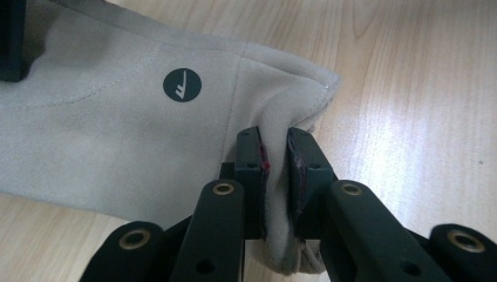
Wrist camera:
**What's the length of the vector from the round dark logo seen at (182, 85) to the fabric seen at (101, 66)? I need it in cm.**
Roughly 5.0 cm.

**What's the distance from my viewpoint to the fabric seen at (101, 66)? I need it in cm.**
Approximately 14.3 cm.

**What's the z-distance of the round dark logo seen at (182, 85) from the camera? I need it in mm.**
Approximately 134 mm.

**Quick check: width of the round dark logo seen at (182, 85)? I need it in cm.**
Around 2.0 cm, I'd say.

